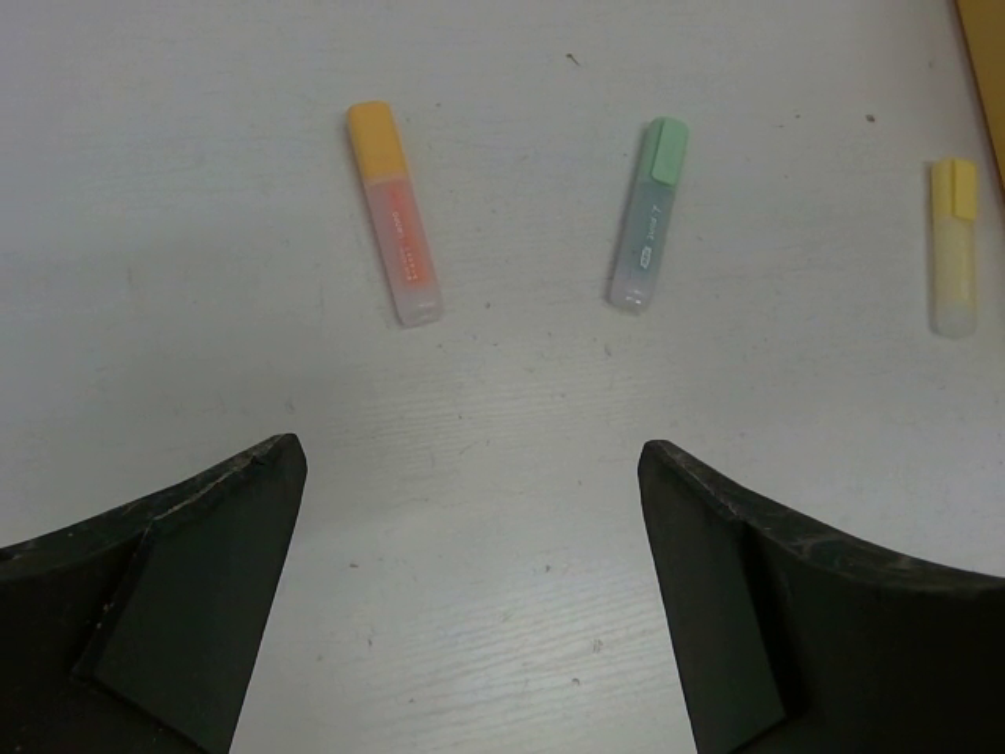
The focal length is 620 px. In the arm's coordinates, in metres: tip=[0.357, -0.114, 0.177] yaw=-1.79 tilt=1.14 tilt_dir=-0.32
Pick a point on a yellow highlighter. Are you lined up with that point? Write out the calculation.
Yellow highlighter: pixel (953, 176)
Spot straight below the gripper: (409, 493)
Offset right in the image ≈ 0.335 m
Offset up in the image ≈ 0.204 m
Image right, in the arm's axes = (cos(yaw), sin(yaw)) = (cos(-1.79), sin(-1.79)) = (-0.217, -0.976)
Image up, in the arm's axes = (-sin(yaw), cos(yaw)) = (0.976, -0.217)
Move = offset right · image right + offset up · image up = 0.335 · (-0.217, -0.976) + 0.204 · (0.976, -0.217) = (0.126, -0.371) m
New position = tip + move = (0.357, -0.114) + (0.126, -0.371) = (0.483, -0.485) m
Length of the move = √(0.126² + (-0.371)²) = 0.392 m
Lined up (within 0.02 m)? 0.392 ≥ 0.02, so no
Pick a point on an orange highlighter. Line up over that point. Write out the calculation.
Orange highlighter: pixel (374, 137)
Spot straight below the gripper: (409, 493)
Offset right in the image ≈ -0.027 m
Offset up in the image ≈ 0.175 m
Image right, in the arm's axes = (cos(yaw), sin(yaw)) = (cos(-1.79), sin(-1.79)) = (-0.217, -0.976)
Image up, in the arm's axes = (-sin(yaw), cos(yaw)) = (0.976, -0.217)
Move = offset right · image right + offset up · image up = -0.027 · (-0.217, -0.976) + 0.175 · (0.976, -0.217) = (0.177, -0.012) m
New position = tip + move = (0.357, -0.114) + (0.177, -0.012) = (0.534, -0.126) m
Length of the move = √(0.177² + (-0.012)²) = 0.177 m
Lined up before the move (within 0.02 m)? 0.177 ≥ 0.02, so no
